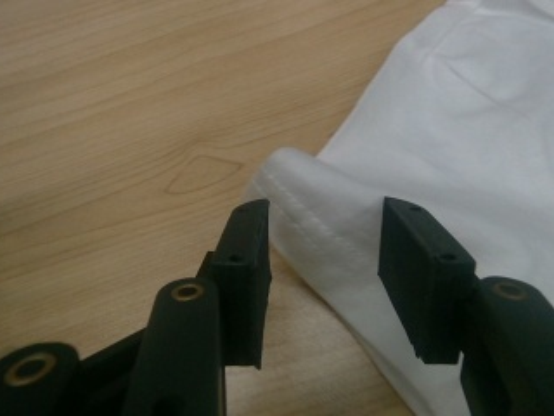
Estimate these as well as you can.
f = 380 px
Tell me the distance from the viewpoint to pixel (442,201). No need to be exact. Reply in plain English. From the viewpoint of this photo, pixel (442,201) is 13 centimeters away.
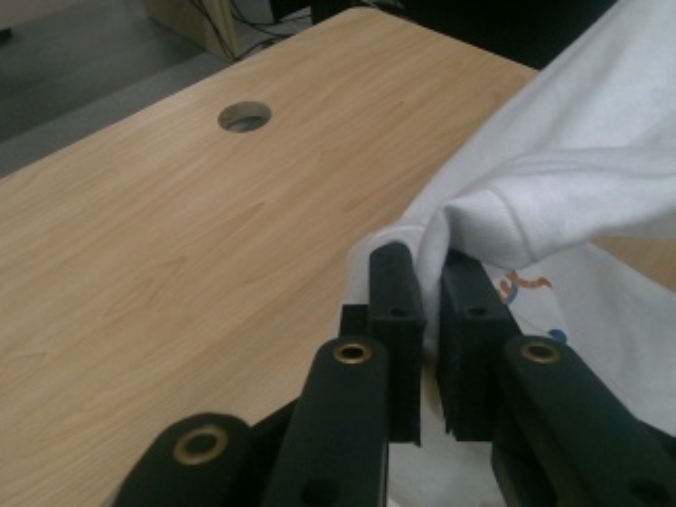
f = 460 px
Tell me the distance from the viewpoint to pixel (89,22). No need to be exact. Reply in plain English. From the viewpoint of this photo, pixel (89,22) is 190 centimeters away.
